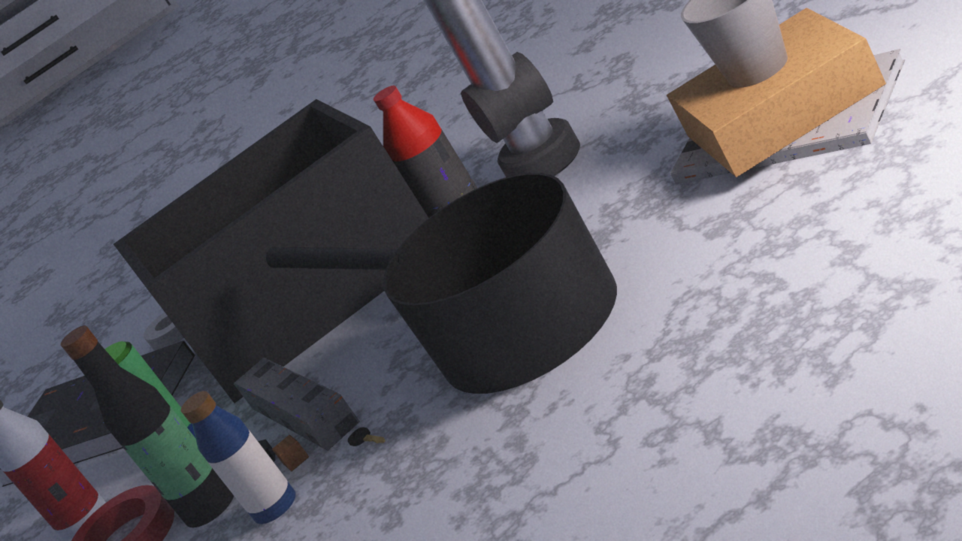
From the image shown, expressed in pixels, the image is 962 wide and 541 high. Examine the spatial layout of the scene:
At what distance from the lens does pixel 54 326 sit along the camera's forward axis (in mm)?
2185

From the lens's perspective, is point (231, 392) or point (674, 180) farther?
point (231, 392)

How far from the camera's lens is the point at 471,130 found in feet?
6.510

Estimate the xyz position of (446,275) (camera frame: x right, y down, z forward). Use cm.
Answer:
(-3.6, 0.5, 154.8)

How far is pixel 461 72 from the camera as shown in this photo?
2.182 m

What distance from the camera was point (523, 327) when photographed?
1384mm

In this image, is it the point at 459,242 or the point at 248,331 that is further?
the point at 248,331

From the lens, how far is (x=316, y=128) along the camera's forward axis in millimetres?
1843

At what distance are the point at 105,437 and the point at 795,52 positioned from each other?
882 mm

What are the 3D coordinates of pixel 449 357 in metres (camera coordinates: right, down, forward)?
(-0.029, 0.082, 1.423)

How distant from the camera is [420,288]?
4.996ft

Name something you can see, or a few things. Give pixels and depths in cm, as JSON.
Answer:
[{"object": "box", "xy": [297, 403], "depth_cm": 152.5}, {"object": "bottle", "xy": [422, 152], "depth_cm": 171.4}]

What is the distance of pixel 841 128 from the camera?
1.469 m

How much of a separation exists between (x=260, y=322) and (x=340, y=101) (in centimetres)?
74.6

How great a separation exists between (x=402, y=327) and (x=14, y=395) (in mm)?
695

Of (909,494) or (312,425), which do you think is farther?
(312,425)

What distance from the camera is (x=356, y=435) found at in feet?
4.879

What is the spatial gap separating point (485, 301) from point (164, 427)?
34.8 centimetres
